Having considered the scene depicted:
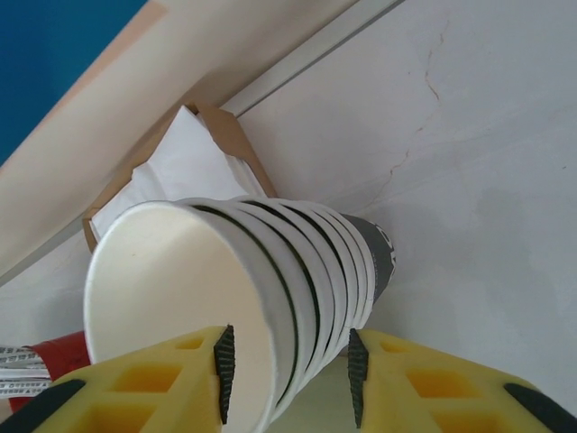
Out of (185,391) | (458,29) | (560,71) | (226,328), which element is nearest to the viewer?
(185,391)

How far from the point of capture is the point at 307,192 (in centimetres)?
32.0

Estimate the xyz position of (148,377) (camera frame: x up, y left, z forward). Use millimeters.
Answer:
(-33, 28, 72)

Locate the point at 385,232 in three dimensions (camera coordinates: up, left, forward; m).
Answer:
(-0.013, -0.080, 0.286)

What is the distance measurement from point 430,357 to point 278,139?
11.16 inches

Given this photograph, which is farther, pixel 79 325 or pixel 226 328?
pixel 79 325

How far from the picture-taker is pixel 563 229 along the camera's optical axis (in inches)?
9.01

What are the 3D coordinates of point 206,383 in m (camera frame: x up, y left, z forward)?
(-0.032, 0.015, 0.068)

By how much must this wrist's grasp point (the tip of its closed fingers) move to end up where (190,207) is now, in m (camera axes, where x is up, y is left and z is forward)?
(0.037, 0.033, 0.024)

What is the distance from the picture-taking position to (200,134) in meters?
0.318

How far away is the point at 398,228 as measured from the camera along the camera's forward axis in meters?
0.281

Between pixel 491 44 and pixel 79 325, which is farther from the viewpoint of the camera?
pixel 79 325

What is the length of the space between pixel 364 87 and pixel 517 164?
128 mm

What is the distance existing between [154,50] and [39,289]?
1.574 ft

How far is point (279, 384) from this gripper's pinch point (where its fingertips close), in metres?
0.016

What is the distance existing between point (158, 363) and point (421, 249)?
240mm

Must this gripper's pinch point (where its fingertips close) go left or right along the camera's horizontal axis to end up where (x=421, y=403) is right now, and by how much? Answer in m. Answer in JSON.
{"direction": "right", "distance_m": 0.021}

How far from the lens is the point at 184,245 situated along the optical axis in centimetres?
15.0

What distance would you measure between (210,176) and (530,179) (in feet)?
0.814

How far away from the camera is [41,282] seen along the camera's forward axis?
1.839 feet

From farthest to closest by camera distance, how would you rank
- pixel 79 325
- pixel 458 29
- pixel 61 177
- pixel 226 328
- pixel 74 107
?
pixel 79 325
pixel 61 177
pixel 74 107
pixel 458 29
pixel 226 328

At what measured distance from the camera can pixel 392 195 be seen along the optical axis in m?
0.283

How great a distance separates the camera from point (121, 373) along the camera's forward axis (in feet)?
0.216

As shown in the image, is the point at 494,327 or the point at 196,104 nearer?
the point at 494,327

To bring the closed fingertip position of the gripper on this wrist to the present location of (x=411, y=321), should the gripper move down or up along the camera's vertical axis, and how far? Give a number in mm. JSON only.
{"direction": "down", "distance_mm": 49}

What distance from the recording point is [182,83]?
328 millimetres

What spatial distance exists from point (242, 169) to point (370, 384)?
259 mm
